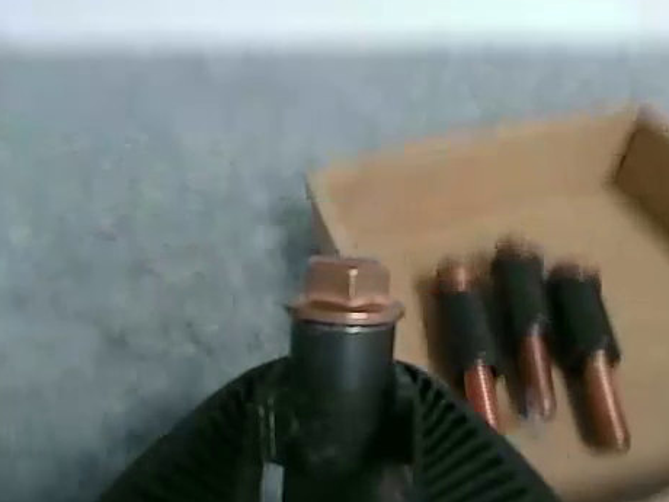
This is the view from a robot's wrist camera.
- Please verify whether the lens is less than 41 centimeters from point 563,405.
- Yes.
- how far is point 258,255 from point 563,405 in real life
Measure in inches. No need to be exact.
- 5 inches.
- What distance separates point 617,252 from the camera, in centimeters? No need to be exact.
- 27 centimeters.
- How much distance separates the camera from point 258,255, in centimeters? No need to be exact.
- 28 centimeters.
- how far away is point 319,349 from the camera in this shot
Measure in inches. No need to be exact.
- 4 inches.
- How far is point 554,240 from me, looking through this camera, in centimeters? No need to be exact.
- 28 centimeters.
